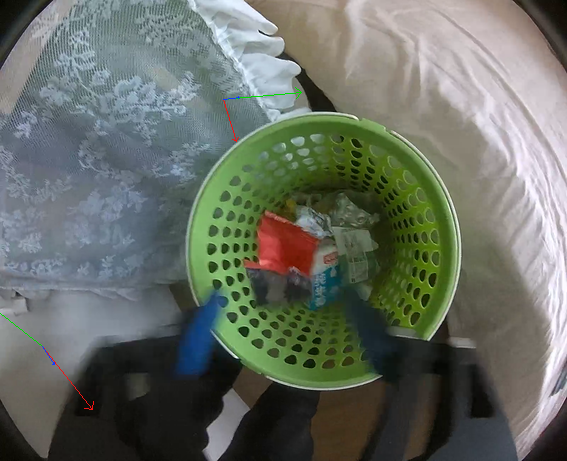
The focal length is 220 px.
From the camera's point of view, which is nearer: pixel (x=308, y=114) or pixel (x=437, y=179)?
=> pixel (x=437, y=179)
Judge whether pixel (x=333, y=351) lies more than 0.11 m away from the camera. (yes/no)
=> yes
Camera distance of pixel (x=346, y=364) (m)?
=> about 0.202 m
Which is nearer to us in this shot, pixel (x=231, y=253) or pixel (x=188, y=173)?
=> pixel (x=188, y=173)
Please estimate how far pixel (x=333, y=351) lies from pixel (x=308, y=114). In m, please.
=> about 0.254 m
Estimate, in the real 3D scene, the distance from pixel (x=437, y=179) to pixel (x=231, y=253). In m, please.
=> about 0.246 m
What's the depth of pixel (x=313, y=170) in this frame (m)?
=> about 0.288 m
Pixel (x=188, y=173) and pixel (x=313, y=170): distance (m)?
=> about 0.163 m
